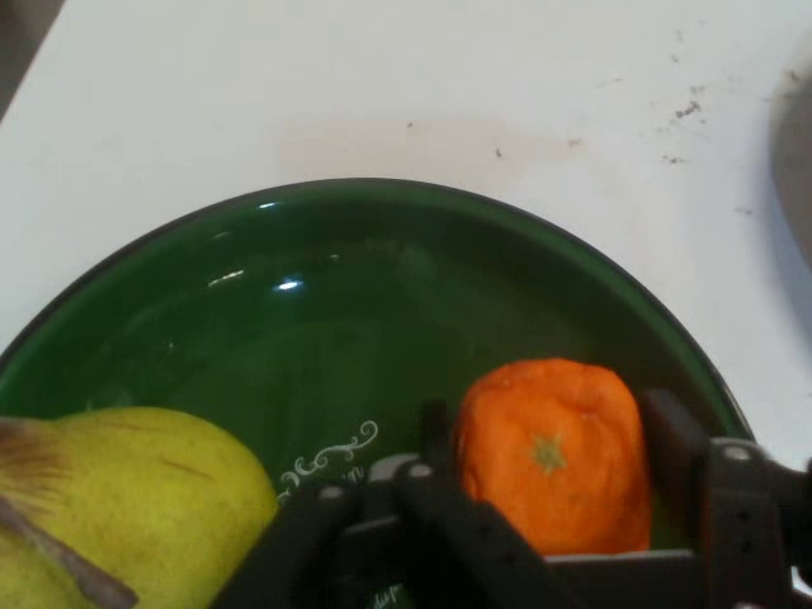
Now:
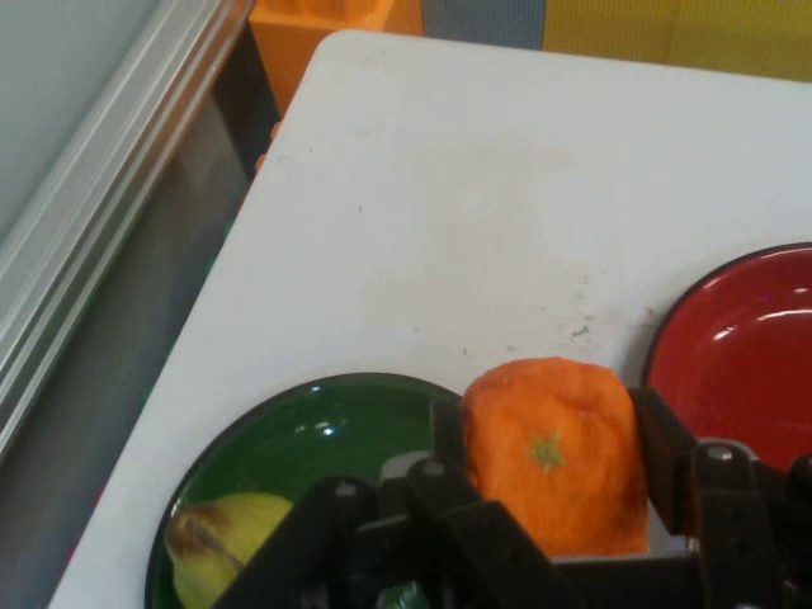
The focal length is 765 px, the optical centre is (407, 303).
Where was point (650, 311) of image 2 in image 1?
[792, 75]
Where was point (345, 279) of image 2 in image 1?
[276, 48]
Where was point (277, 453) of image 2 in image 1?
[172, 334]
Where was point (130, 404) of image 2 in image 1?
out of view
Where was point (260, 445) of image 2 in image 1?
[137, 319]
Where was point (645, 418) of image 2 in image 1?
on the gripper
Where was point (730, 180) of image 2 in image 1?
out of view
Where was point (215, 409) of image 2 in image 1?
[47, 268]
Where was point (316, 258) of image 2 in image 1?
[221, 16]
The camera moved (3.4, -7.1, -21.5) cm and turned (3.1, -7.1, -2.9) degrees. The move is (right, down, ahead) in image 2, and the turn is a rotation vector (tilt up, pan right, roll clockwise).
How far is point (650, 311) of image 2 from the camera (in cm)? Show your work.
Same point in image 1: (792, 75)
Lens distortion: small
Corrected for the turn = (792, 75) rotated by (-3.1, 7.1, 2.9) degrees = (924, 127)
Shift in x = 924 − 650 = 274 px
Pixels from centre = 924 − 407 = 517 px
Depth = (focal length × move right − pixels from centre × move ahead) ÷ shift = (765 × 3.4 − 517 × (-21.5)) ÷ 274 = (2601 − (-11115.5)) ÷ 274 = 13716.5 ÷ 274 = 50.1 cm
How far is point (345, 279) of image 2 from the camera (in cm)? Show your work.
Same point in image 1: (276, 48)
Lens distortion: small
Corrected for the turn = (276, 48) rotated by (-3.1, 7.1, 2.9) degrees = (385, 92)
Shift in y = 92 − 279 = -187 px
Pixels from centre = 92 − 303 = -211 px
Depth = (focal length × move down − pixels from centre × move ahead) ÷ shift = (765 × (-7.1) − (-211) × (-21.5)) ÷ (-187) = (-5431.5 − 4536.5) ÷ (-187) = -9968 ÷ (-187) = 53.3 cm
